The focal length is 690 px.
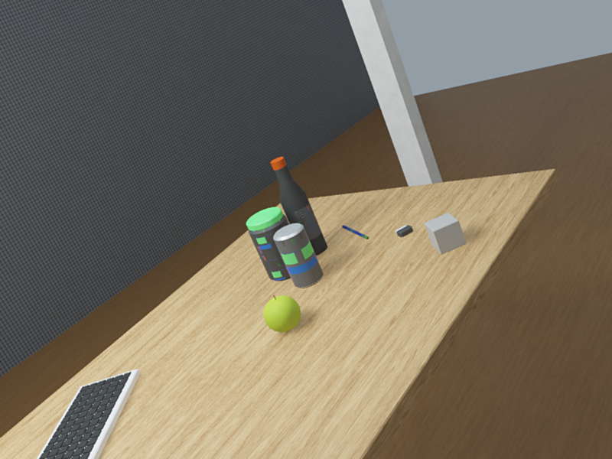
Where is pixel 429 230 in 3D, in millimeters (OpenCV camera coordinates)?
(239, 2, 1338)

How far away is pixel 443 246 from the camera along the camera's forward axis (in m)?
1.321

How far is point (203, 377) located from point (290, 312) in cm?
19.7

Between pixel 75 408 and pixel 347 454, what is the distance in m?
0.621

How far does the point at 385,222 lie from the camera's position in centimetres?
157.5

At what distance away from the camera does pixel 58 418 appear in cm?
132.4

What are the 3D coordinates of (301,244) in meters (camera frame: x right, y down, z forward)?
(-0.008, 0.030, 1.389)

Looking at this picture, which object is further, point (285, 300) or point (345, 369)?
point (285, 300)

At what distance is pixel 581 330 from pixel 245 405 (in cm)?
167.7

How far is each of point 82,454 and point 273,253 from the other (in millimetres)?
545

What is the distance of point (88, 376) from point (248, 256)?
1.561 feet

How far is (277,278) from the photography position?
1495mm

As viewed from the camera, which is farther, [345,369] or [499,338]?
[499,338]

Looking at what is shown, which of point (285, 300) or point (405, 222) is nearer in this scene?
point (285, 300)

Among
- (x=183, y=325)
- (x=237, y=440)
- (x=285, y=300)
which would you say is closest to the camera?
(x=237, y=440)

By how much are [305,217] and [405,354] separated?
0.522 metres

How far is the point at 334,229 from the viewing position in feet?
5.414

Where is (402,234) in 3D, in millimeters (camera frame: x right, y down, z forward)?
(203, 10, 1460)

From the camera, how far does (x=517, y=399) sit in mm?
2224

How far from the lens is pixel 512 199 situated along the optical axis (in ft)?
4.688

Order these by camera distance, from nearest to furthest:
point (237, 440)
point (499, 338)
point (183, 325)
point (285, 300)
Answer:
1. point (237, 440)
2. point (285, 300)
3. point (183, 325)
4. point (499, 338)

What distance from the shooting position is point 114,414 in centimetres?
122.7

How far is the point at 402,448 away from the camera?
7.294ft
